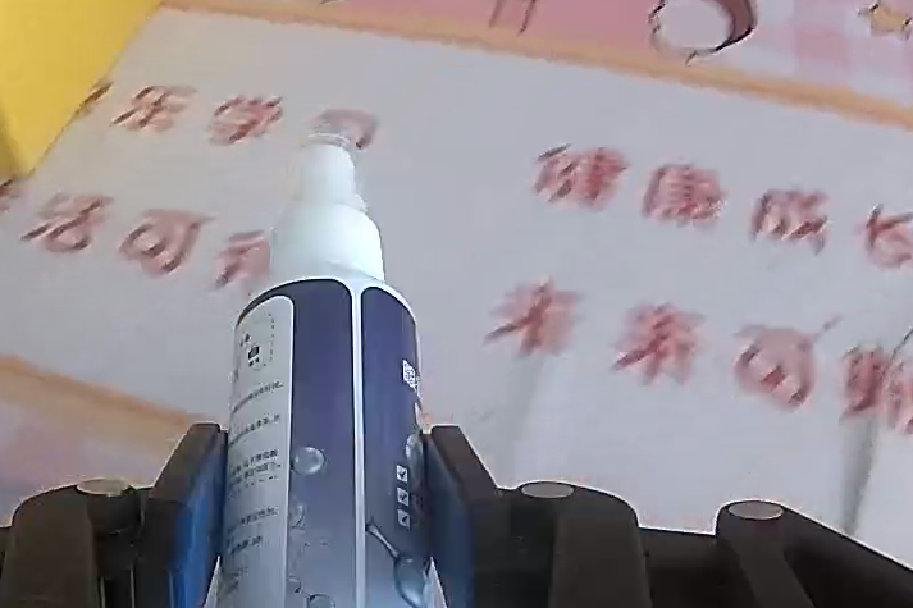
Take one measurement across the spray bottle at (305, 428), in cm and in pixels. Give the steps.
Physical size ≈ 2.8 cm
Endpoints: (226, 428), (420, 428)
Apparent size = 420 − 226 = 194 px
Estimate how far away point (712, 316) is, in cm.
27.0
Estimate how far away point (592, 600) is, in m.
0.07
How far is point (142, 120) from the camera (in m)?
0.36
